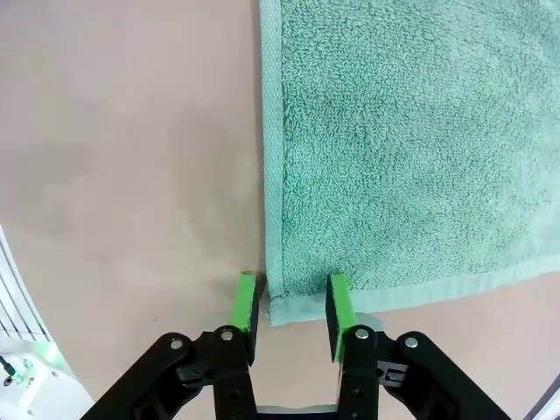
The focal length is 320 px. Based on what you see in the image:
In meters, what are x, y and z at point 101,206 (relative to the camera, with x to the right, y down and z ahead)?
(-0.082, -0.006, 0.129)

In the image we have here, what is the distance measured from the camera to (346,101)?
12.2 cm

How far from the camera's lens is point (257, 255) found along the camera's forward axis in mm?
148

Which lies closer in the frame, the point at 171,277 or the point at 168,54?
the point at 168,54

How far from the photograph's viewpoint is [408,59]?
0.12 m

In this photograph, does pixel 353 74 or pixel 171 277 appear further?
pixel 171 277

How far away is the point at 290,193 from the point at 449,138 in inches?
3.19

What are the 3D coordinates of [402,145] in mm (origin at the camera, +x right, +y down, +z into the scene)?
(54, -33, 132)

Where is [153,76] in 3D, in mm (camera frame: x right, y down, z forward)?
(-51, -56, 110)

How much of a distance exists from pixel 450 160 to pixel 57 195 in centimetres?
19.0

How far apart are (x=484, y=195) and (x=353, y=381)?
12.8 centimetres

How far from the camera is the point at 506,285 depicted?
0.18 metres

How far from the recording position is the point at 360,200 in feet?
0.47

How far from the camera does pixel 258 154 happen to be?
129 millimetres

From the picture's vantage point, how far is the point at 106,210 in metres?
0.13

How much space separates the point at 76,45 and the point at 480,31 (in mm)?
184

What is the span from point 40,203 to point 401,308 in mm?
206

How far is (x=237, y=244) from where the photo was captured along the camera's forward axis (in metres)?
0.14

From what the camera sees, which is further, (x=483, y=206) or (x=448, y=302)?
(x=448, y=302)

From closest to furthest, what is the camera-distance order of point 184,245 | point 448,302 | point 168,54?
point 168,54, point 184,245, point 448,302

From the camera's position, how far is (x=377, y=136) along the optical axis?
0.13 m

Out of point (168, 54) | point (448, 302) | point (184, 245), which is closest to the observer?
point (168, 54)

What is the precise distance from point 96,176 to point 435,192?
0.524 ft
